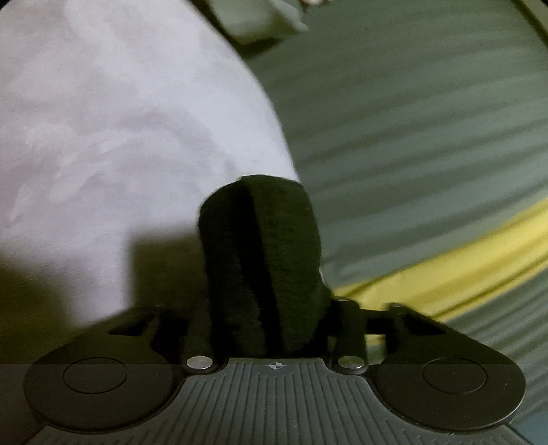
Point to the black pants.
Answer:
(264, 260)

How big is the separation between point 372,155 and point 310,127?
30.8 cm

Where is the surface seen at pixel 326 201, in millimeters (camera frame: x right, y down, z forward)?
(229, -92, 1070)

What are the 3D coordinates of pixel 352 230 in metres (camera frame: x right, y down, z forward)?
(0.328, 0.031, 1.022)

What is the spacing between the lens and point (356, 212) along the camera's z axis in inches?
40.36

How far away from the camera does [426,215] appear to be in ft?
3.019

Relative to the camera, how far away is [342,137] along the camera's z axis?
1056 mm

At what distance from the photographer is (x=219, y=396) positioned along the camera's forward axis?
0.155 feet

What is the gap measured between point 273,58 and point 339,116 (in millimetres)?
512

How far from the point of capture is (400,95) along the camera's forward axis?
955mm

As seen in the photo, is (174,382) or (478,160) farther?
(478,160)

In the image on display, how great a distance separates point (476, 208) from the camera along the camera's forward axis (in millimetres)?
839

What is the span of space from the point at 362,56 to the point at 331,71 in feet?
0.607

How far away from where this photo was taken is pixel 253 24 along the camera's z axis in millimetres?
897

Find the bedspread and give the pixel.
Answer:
(103, 120)

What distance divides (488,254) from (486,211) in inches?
7.25

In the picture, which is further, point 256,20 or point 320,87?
point 320,87

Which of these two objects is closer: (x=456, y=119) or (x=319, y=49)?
(x=456, y=119)

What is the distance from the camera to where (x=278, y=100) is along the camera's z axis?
1158mm
